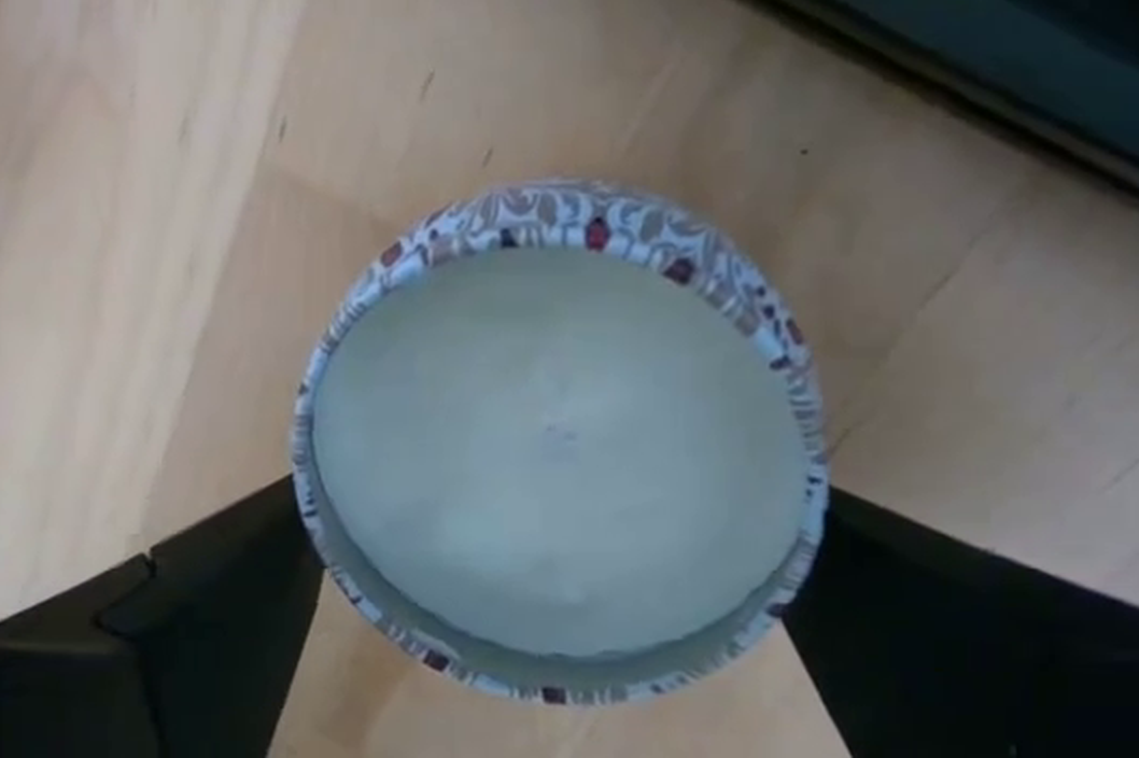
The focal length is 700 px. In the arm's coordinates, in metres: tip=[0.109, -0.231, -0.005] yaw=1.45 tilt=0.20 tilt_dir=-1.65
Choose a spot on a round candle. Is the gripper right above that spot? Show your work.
Round candle: pixel (558, 444)
Where the gripper would land: (539, 492)
Gap right in the image ≈ 0.004 m
Gap up in the image ≈ 0.018 m
Image right, in the arm's axes = (cos(yaw), sin(yaw)) = (cos(1.45), sin(1.45)) = (0.121, 0.993)
Image up, in the arm's axes = (-sin(yaw), cos(yaw)) = (-0.993, 0.121)
Move = gap right * image right + gap up * image up = 0.004 * (0.121, 0.993) + 0.018 * (-0.993, 0.121) = (-0.017, 0.006) m
Target = tip + move = (0.109, -0.231) + (-0.017, 0.006) = (0.092, -0.225) m
Distance to move = sqrt((-0.017)^2 + 0.006^2) = 0.018 m
Lined up (within 0.02 m)? 0.018 < 0.02, so yes
